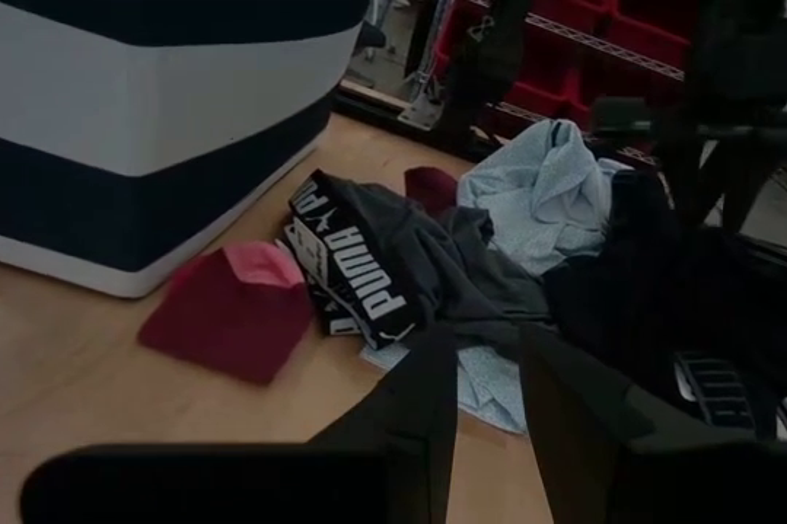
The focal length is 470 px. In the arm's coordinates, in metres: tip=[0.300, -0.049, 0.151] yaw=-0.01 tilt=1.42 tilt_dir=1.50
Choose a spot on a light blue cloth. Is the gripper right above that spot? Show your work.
Light blue cloth: pixel (490, 398)
Where the gripper would land: below the picture
Error right in the picture: about 0.073 m
Error up in the picture: about 0.141 m
Picture right, in the arm's axes = (cos(yaw), sin(yaw)) = (cos(-0.01), sin(-0.01)) = (1.000, -0.010)
Picture up, in the arm's axes = (-sin(yaw), cos(yaw)) = (0.010, 1.000)
Move = error right * picture right + error up * picture up = 0.073 * (1.000, -0.010) + 0.141 * (0.010, 1.000) = (0.074, 0.140) m
New position = tip + move = (0.300, -0.049) + (0.074, 0.140) = (0.374, 0.091) m
Length of the move = sqrt(0.074^2 + 0.140^2) = 0.158 m
Lined up (within 0.02 m)? 0.158 >= 0.02, so no
